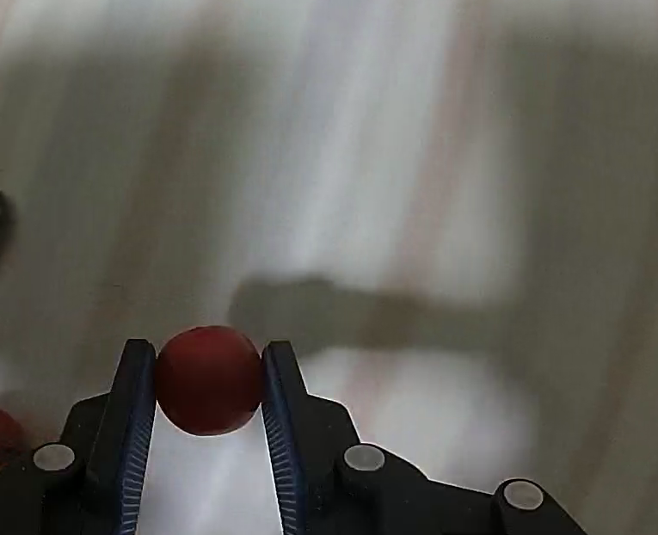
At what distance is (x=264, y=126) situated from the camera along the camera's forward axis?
162 millimetres

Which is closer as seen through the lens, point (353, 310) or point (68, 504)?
point (68, 504)

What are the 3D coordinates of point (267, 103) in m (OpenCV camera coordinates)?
(-0.018, -0.052, 0.162)

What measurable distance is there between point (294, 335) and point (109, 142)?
0.291 ft

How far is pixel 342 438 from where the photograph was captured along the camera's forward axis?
0.092 metres

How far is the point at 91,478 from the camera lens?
0.071 m

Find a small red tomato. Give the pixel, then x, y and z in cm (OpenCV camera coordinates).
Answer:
(208,381), at (-2.6, 2.5, 11.4)

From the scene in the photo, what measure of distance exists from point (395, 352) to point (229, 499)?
2.77 inches

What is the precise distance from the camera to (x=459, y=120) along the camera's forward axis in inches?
6.29

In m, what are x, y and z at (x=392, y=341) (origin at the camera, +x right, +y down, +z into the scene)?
(0.020, 0.022, 0.159)

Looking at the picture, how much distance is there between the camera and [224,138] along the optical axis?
6.39 inches

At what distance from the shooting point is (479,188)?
159 mm

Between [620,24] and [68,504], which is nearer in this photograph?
[68,504]

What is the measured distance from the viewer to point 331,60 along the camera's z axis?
16.2 cm

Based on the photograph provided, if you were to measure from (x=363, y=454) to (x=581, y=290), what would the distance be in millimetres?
107

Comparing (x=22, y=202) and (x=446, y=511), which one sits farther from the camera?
(x=22, y=202)

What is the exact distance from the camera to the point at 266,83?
0.532 feet

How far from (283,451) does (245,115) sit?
0.109 metres
